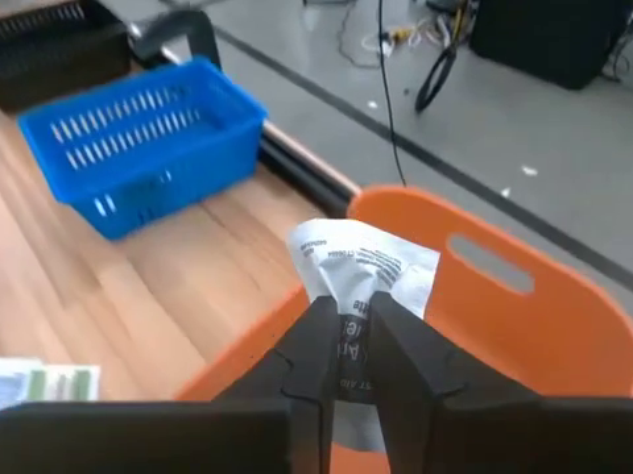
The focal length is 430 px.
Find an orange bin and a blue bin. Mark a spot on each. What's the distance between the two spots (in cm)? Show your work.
Orange bin: at (528, 310), depth ≈ 21.1 cm
Blue bin: at (143, 138), depth ≈ 37.0 cm
Offset in the image plane ≈ 28.3 cm
Depth offset = 37.0 − 21.1 = 15.9 cm
Total distance = √(offset in the image plane² + depth offset²) = √(28.3² + 15.9²) = 32.5 cm
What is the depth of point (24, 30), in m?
0.46
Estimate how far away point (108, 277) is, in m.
0.29
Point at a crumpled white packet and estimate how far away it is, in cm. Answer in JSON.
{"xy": [365, 270], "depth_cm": 10.9}
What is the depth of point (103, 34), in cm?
41.6
